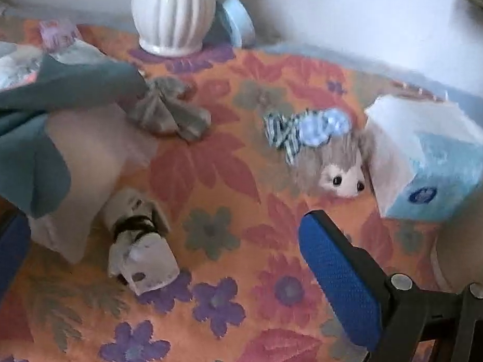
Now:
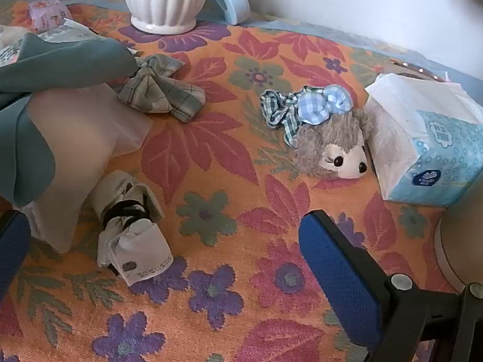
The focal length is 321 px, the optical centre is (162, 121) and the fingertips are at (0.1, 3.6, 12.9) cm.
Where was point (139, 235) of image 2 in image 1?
[148, 247]
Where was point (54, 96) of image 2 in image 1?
[70, 114]
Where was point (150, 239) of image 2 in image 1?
[158, 251]
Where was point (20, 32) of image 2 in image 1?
[33, 51]
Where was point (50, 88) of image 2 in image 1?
[66, 107]
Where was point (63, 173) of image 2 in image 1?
[77, 188]
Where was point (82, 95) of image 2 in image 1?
[95, 115]
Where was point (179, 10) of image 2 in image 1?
[186, 32]
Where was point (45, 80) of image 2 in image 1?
[62, 100]
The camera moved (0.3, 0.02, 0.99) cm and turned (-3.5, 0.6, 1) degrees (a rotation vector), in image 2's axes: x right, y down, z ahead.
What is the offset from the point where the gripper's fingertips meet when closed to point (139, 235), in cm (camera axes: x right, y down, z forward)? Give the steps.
Same point in image 1: (148, 247)
Lens distortion: too large to triangulate
Depth by eye ≈ 12.9 cm
Right of the camera ≈ -1.0 cm
Down from the camera ≈ 4.8 cm
From the fingertips = (right, down, depth) − fingertips = (-1.0, 4.8, 12.9) − (0.1, 3.6, 12.9) = (-1.1, 1.2, 0.0) cm
Between the fingers? maybe
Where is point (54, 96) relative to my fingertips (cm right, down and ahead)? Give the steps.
Same point in image 1: (70, 114)
Lens distortion: too large to triangulate
Depth by eye ≈ 15.5 cm
Right of the camera ≈ -5.4 cm
Down from the camera ≈ -1.2 cm
From the fingertips = (right, down, depth) − fingertips = (-5.4, -1.2, 15.5) − (0.1, 3.6, 12.9) = (-5.5, -4.8, 2.6) cm
Between the fingers? no
